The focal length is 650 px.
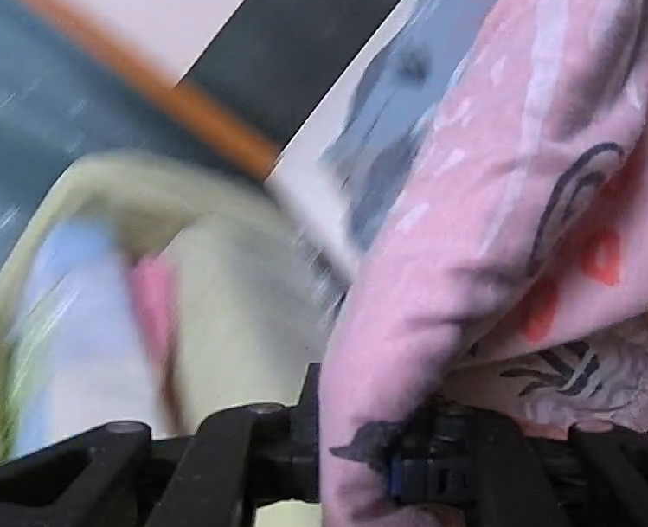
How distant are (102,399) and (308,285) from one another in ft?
1.316

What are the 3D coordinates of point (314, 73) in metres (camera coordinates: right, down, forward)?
(-0.017, -0.293, 0.972)

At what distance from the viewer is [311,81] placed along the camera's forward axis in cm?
97.8

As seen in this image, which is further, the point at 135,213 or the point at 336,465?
the point at 135,213

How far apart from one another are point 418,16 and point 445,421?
0.538 meters

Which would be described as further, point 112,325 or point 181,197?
point 181,197

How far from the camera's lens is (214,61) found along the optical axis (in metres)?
0.927

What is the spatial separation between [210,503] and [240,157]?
644 millimetres

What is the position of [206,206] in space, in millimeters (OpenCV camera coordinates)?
(-162, -78, 880)

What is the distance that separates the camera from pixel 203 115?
0.668 m

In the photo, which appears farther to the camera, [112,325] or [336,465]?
[112,325]

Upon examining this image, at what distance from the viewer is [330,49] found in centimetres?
95.9

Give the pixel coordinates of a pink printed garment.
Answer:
(554, 191)

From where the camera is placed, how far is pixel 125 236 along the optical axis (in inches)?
33.90

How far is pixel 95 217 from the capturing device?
0.836 metres

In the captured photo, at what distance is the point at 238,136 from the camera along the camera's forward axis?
0.684 m

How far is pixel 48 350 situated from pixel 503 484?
63.8cm

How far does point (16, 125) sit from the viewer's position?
2.946 feet
